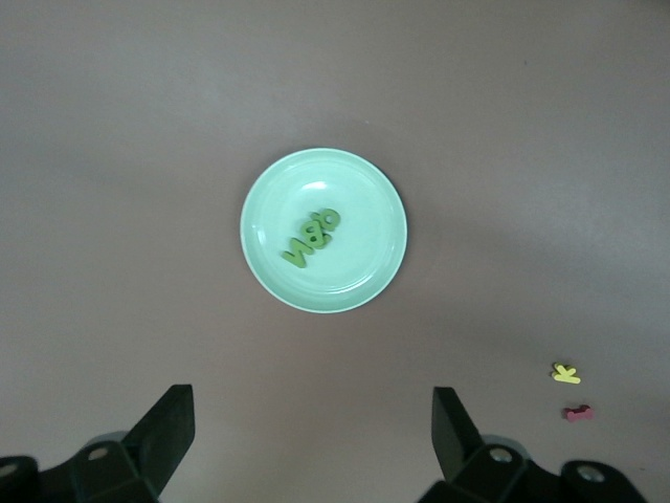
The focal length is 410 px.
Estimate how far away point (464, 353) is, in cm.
53.5
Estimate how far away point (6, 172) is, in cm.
52.0
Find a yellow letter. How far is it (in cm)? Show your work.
Pixel: (565, 372)
Edge pixels: (551, 371), (579, 376)
Apparent span = √((579 - 551)² + (376 - 371)²) = 28 px
Physical span ≈ 3.9 cm
Distance = focal length × physical span / apparent span = 410 × 3.9 / 28 = 57.1 cm
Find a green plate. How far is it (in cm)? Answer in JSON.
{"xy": [267, 193], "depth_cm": 49.3}
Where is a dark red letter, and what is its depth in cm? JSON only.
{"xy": [578, 413], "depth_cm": 53.4}
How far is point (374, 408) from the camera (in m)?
0.56
